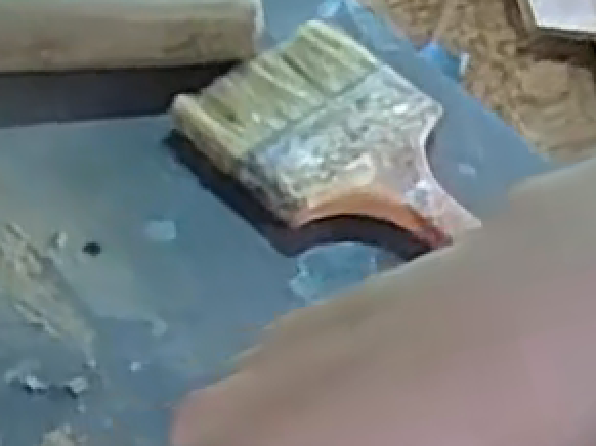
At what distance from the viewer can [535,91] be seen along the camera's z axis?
170.5cm

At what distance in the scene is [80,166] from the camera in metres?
0.48

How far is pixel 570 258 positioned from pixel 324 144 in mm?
230

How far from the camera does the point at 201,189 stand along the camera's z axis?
1.585 ft

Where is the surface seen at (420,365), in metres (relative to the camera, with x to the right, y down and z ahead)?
(0.025, 0.029, 0.268)

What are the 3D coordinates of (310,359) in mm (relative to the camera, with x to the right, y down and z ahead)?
(2, 30, 285)

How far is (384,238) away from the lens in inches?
19.09

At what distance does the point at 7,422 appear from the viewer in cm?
41.1

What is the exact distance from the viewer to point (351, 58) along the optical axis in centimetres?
52.7

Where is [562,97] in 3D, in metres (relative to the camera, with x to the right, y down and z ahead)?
(0.347, -0.168, 1.697)

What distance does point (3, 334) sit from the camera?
43.0 centimetres

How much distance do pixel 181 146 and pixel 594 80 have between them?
1.31m

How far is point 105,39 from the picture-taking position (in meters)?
0.50

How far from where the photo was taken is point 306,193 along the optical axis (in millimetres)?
478

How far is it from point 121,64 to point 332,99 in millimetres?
87
